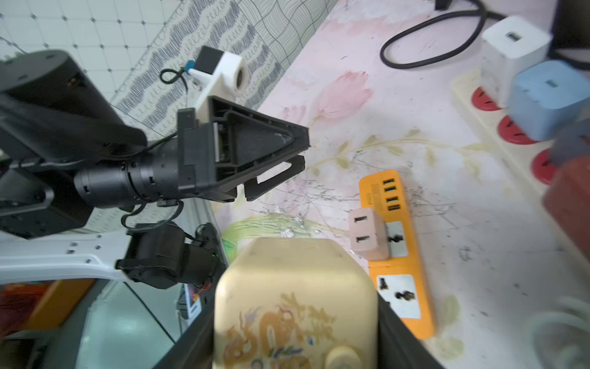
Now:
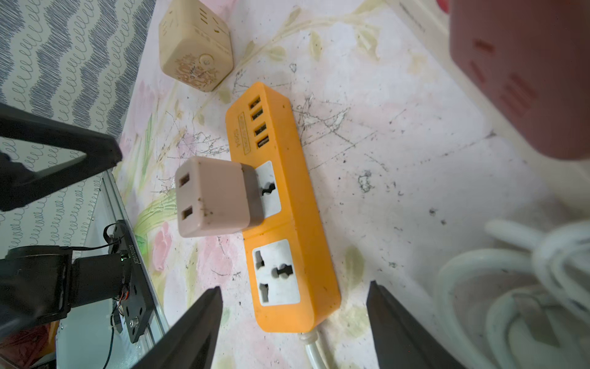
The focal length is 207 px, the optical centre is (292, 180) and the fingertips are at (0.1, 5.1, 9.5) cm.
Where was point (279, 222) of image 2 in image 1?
[405, 262]
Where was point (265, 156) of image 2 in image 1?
[396, 217]
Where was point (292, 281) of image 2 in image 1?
[414, 304]
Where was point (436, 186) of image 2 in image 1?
[520, 269]
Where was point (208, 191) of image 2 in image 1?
[376, 230]
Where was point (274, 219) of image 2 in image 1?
[400, 260]
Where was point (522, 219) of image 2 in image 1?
[583, 300]
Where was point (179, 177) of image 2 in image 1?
[355, 216]
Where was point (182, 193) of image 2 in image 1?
[357, 226]
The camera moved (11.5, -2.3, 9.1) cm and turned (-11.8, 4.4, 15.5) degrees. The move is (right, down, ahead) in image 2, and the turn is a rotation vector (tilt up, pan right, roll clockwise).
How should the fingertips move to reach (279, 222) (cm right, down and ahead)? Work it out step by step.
In image 1: (405, 262)
Lens distortion: small
Corrected for the turn = (405, 262) rotated by (11.8, -4.4, -15.5) degrees = (392, 186)
Shift in x = 392 - 279 = 113 px
Pixels from centre = 392 - 292 = 100 px
Depth = (focal length * move right - pixels from centre * move ahead) / shift = (207 * 11.5 - 100 * 9.1) / 113 = (2380.5 - 910) / 113 = 1470.5 / 113 = 13.0 cm
Right of the camera ≈ -0.8 cm
Down from the camera ≈ 2.4 cm
Offset = (right, down, depth) - fingertips = (-0.8, 2.4, 13.0) - (0.1, 5.1, 9.5) = (-0.9, -2.7, 3.5) cm
Between the fingers? no
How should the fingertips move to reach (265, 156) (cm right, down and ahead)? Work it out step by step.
In image 1: (396, 217)
Lens distortion: small
Corrected for the turn = (396, 217) rotated by (11.8, -4.4, -15.5) degrees = (377, 148)
Shift in x = 377 - 265 = 112 px
Pixels from centre = 377 - 292 = 85 px
Depth = (focal length * move right - pixels from centre * move ahead) / shift = (207 * 11.5 - 85 * 9.1) / 112 = (2380.5 - 773.5) / 112 = 1607 / 112 = 14.3 cm
Right of the camera = (x - centre x) * depth / focal length = (265 - 292) * 14.3 / 207 = -1.9 cm
Down from the camera = (y - centre y) * depth / focal length = (156 - 180) * 14.3 / 207 = -1.7 cm
Offset = (right, down, depth) - fingertips = (-1.9, -1.7, 14.3) - (0.1, 5.1, 9.5) = (-2.0, -6.8, 4.8) cm
Between the fingers? no
